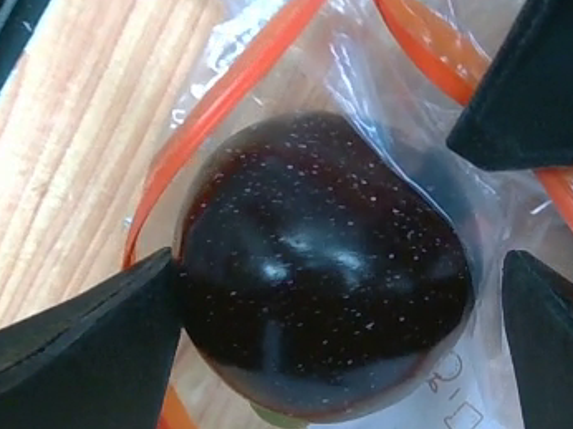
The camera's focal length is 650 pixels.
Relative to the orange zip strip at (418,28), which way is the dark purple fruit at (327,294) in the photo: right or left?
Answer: left
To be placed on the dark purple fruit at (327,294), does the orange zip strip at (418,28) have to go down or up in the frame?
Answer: down
